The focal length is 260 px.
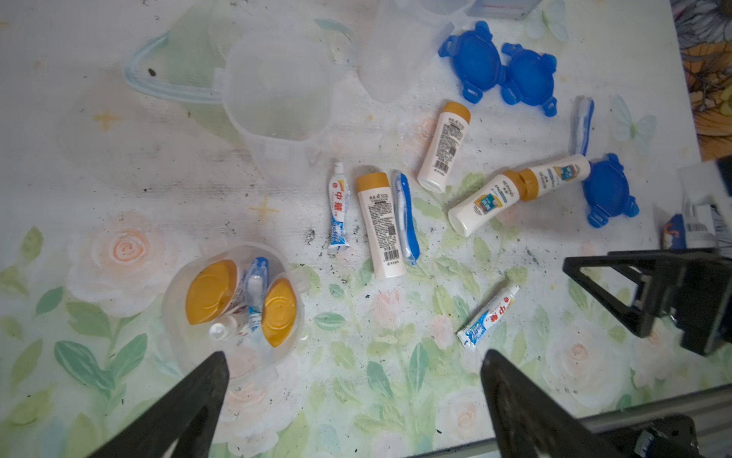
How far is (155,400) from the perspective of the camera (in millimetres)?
250

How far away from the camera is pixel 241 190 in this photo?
0.293 m

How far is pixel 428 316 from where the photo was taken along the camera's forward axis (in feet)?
1.066

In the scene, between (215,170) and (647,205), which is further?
(647,205)

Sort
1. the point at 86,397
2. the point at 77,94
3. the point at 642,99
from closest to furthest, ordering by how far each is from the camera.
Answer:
the point at 86,397 < the point at 77,94 < the point at 642,99

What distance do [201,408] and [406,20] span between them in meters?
0.285

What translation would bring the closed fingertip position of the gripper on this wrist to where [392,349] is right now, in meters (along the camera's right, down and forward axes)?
(0.041, 0.093, 0.214)

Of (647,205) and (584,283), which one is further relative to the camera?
(647,205)

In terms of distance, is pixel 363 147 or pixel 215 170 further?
pixel 363 147

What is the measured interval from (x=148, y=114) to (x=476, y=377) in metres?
0.487

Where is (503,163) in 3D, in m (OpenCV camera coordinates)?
(0.217, -0.081, 0.382)

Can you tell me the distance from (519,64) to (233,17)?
415mm

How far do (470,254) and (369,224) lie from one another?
0.504 ft

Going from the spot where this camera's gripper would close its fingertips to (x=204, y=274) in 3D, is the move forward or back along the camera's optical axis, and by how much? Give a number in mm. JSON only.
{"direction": "forward", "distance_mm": 70}

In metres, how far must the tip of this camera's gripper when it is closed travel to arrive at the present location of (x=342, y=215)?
0.211

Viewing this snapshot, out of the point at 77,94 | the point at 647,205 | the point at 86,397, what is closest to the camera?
the point at 86,397

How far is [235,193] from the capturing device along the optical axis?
0.292 metres

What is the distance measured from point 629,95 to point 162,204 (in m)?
0.757

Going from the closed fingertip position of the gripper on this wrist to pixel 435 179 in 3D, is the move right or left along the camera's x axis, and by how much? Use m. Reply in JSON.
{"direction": "right", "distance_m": 0.097}

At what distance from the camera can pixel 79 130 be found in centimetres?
26.6

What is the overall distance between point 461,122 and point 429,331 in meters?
0.260

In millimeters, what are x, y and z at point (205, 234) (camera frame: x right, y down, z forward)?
(-166, 13, 279)

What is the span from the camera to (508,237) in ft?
1.205

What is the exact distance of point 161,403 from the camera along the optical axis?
0.229 feet

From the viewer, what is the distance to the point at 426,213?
1.124ft

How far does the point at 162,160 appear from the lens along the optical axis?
279 mm

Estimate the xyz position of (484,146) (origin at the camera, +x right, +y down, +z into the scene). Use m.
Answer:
(0.187, -0.104, 0.379)
